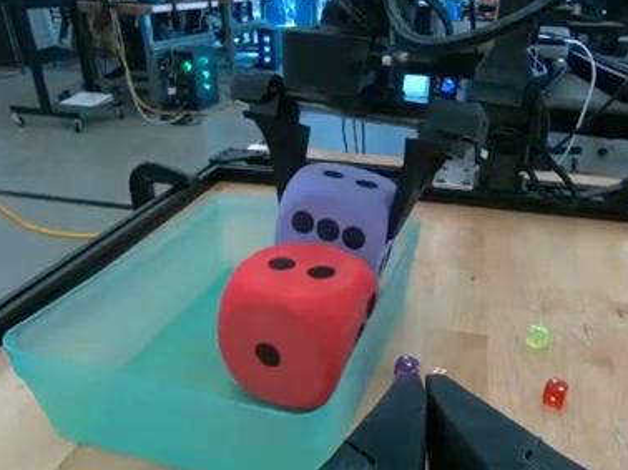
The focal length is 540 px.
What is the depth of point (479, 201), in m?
0.660
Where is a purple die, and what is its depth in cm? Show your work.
Position in the image: (336, 201)
Edges: (283, 196), (387, 225)
Size in pixels = sqrt((387 - 283)**2 + (225 - 196)**2) = 108 px
True size ~ 7.5 cm
Distance from the camera = focal length * true size / size in pixels = 540 * 7.5 / 108 = 37.5 cm
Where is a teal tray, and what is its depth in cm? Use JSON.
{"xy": [113, 352], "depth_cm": 36.9}
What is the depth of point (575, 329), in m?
0.435
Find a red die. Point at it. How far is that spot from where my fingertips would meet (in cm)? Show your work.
Where the fingertips would meet: at (421, 392), depth ~ 11.0 cm
Red die: at (303, 286), depth ~ 30.8 cm
Ahead = object depth - fingertip depth = 30.8 - 11.0 = 19.8 cm
Right of the fingertips ~ -4.9 cm
Down from the fingertips ~ -2.6 cm
Total distance = sqrt(ahead**2 + right**2 + down**2) = sqrt(19.8**2 + (-4.9)**2 + (-2.6)**2) = 20.6 cm
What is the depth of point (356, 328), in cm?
31.3
